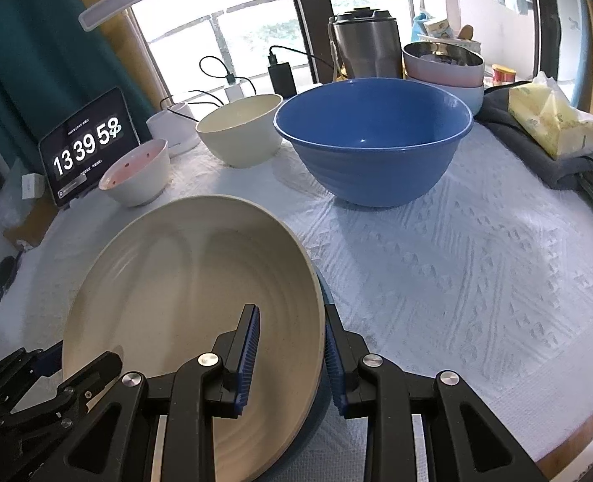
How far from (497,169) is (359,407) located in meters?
0.285

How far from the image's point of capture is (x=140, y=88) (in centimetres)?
37.9

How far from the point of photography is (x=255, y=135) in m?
0.268

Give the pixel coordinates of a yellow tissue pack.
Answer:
(552, 124)

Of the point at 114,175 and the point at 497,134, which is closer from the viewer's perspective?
the point at 497,134

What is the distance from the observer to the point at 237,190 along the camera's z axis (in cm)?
28.3

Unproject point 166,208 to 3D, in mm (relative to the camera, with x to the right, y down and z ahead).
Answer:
(-99, -25, 178)

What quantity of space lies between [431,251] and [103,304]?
0.253 metres

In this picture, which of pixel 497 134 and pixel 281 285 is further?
pixel 497 134

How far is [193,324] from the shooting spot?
0.507ft

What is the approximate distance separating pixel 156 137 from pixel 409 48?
450 millimetres

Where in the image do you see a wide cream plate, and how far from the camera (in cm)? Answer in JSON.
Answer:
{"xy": [191, 288], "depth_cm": 17.0}

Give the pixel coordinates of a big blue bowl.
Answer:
(376, 145)

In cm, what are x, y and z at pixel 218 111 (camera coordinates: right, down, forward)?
(-11.0, -18.6, 32.4)

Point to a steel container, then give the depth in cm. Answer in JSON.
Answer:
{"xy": [366, 48], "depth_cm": 24.6}

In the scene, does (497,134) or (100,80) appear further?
(100,80)

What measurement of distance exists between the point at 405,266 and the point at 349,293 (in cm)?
4.6

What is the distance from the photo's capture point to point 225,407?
62 mm

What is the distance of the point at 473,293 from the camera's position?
14.6 centimetres

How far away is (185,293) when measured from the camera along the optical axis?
16.9 cm

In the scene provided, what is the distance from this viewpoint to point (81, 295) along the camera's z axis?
0.145 metres
